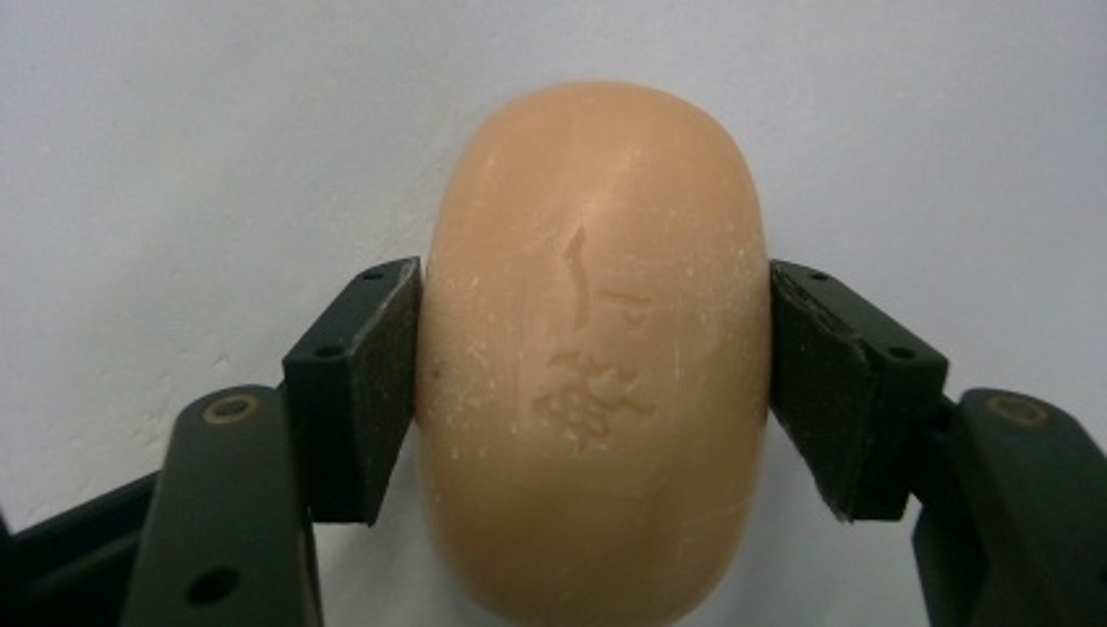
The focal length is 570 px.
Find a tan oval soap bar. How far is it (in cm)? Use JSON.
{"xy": [593, 382], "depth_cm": 8.0}
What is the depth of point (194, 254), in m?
0.113
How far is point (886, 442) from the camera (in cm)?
7.4
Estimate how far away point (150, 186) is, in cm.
11.4
